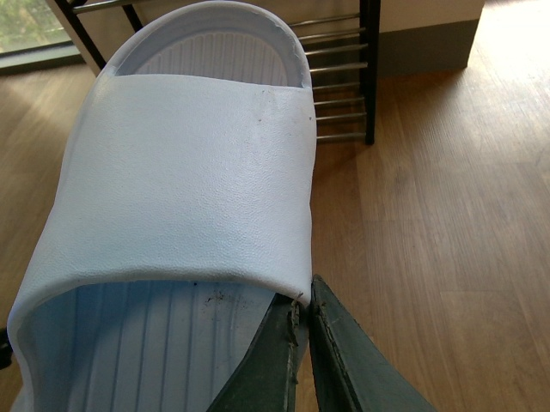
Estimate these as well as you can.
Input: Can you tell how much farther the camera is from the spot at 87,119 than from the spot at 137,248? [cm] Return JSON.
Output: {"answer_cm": 2.9}
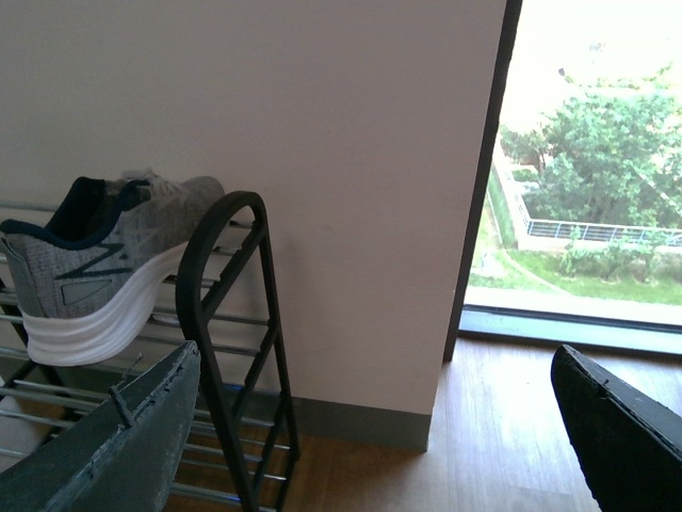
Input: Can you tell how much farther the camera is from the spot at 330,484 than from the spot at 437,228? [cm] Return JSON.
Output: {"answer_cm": 22.3}
